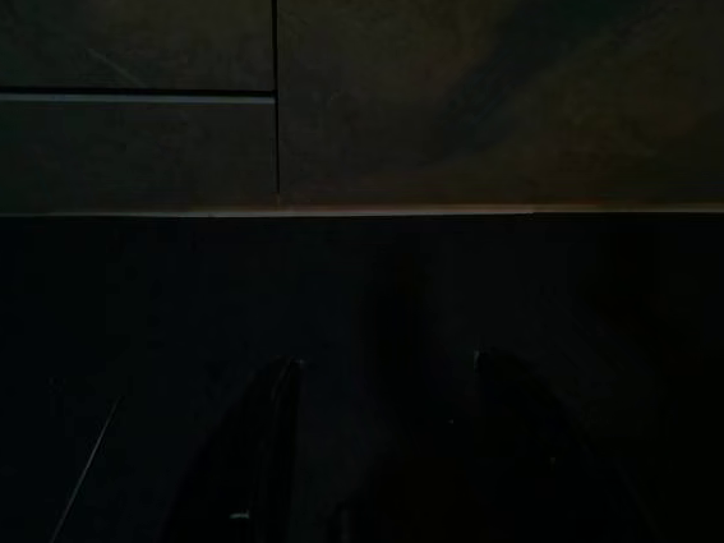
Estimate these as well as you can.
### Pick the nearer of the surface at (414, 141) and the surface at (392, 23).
The surface at (392, 23) is in front.

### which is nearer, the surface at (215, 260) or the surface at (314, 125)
It's the surface at (314, 125).

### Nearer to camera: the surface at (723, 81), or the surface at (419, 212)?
The surface at (723, 81) is closer.

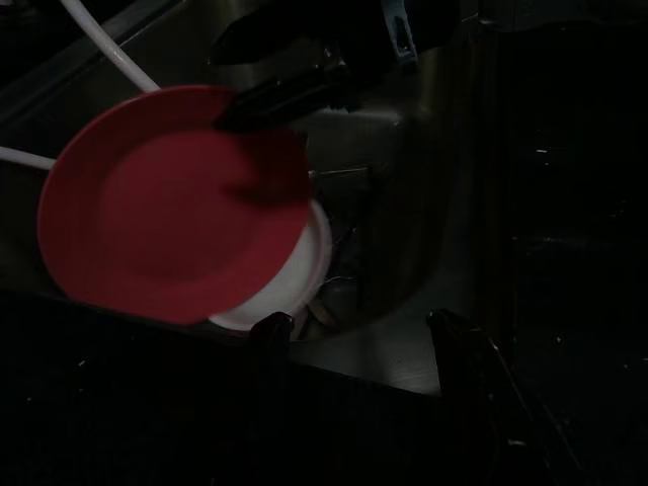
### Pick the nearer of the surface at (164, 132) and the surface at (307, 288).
The surface at (164, 132) is in front.

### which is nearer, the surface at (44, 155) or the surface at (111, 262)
It's the surface at (111, 262).

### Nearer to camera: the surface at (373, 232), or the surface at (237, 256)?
The surface at (237, 256) is closer.

